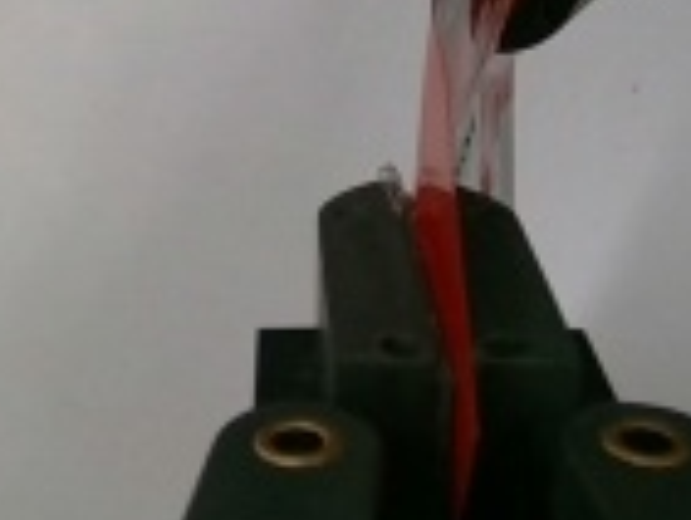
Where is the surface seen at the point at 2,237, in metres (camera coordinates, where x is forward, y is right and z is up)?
(0.393, -0.128, 0.008)

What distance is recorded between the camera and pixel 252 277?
36.3 centimetres

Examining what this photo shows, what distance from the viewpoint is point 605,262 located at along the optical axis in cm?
33.9

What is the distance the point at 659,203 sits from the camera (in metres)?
0.344

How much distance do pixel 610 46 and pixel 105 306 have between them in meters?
0.199

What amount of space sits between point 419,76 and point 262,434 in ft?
1.070

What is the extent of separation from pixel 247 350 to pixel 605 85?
153mm

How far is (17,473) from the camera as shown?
346 mm

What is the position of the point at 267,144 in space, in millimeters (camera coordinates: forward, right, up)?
(387, -29, 42)

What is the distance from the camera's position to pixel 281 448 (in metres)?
0.075

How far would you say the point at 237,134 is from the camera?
1.288ft

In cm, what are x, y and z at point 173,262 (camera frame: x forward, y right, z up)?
(37.2, -6.0, -0.1)

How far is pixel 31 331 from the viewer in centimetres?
37.2

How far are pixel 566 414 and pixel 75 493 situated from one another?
28.2 centimetres

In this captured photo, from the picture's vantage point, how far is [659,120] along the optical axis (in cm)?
35.9

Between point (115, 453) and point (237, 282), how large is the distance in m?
0.069

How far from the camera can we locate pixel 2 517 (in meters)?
0.340

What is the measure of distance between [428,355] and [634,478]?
0.019 meters
